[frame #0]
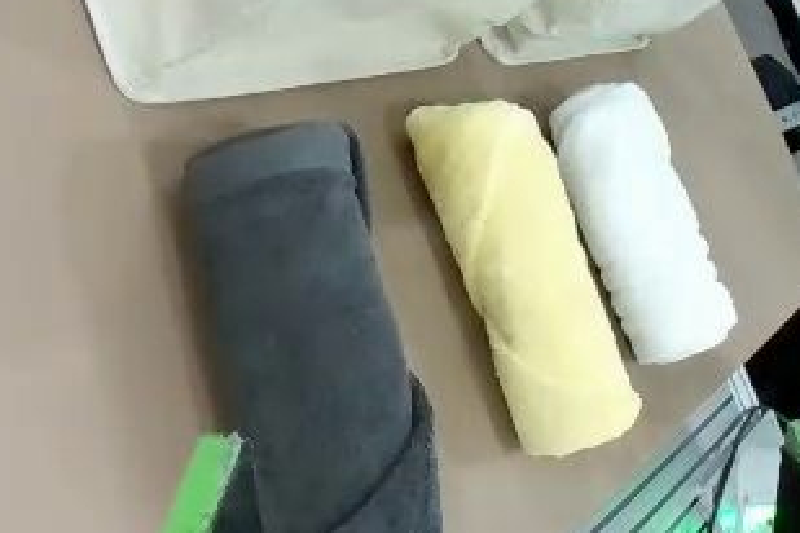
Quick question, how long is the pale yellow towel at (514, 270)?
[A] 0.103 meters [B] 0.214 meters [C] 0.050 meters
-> B
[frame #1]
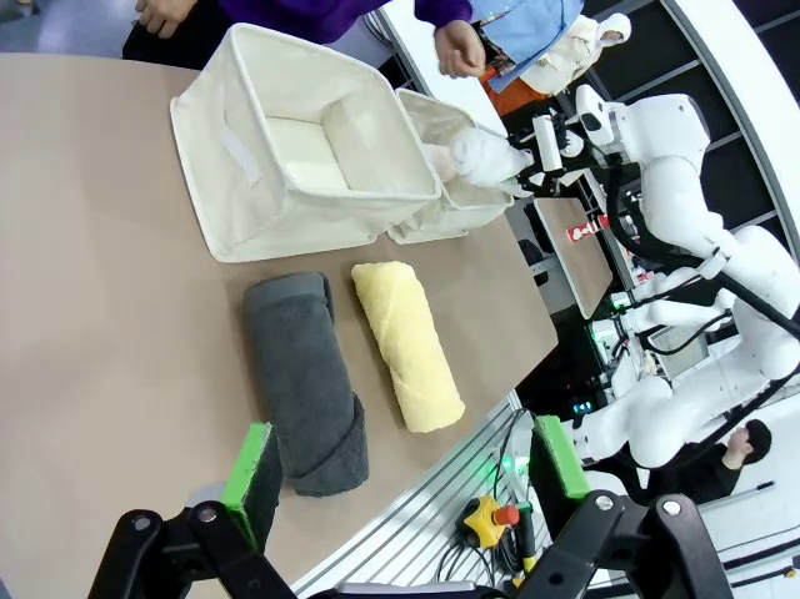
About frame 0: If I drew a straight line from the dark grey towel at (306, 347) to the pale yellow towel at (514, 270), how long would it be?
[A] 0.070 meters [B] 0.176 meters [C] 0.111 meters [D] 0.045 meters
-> B
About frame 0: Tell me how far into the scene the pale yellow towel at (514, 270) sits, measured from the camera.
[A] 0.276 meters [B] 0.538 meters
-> B
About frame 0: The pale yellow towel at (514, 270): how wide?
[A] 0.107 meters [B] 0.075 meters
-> B
